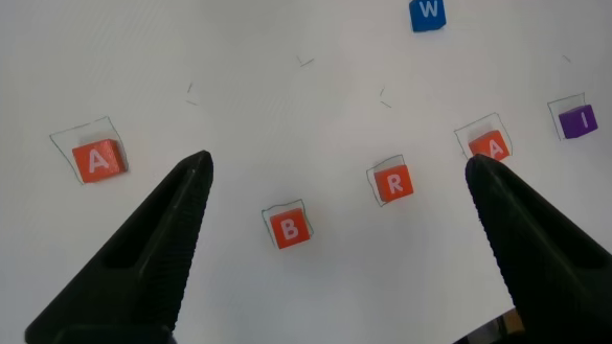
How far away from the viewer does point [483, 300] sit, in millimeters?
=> 356 millimeters
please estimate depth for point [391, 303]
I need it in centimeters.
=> 33.7 centimeters
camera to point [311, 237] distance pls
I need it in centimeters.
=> 32.4 centimeters
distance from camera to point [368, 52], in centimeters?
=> 33.7 centimeters
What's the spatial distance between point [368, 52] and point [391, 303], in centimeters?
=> 25.3 centimeters
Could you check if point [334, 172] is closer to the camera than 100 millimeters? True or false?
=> false
